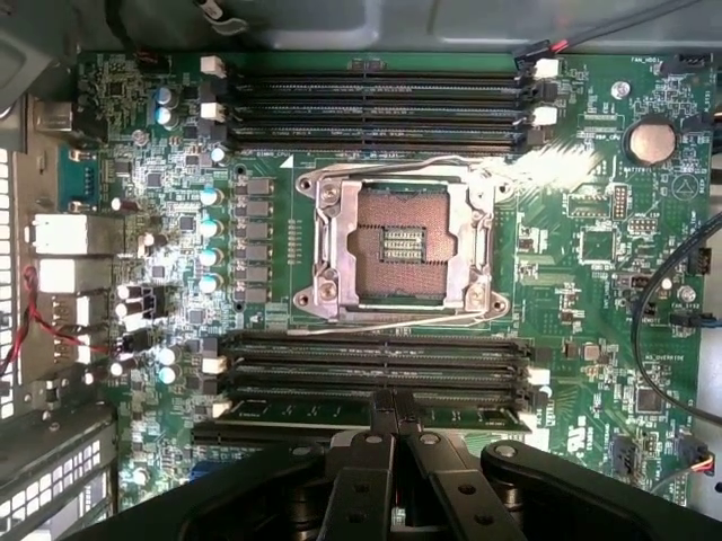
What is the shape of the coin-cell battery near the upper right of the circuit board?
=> The battery is round and disc-shaped.
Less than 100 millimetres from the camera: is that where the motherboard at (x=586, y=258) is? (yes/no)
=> no
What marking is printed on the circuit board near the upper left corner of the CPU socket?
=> A small white triangle is printed there.
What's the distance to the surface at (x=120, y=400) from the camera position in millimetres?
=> 224 millimetres
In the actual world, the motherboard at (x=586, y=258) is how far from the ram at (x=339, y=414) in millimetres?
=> 136 millimetres
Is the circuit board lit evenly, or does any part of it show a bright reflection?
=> The lighting is uneven, with a bright reflection on the board to the upper right of the CPU socket.
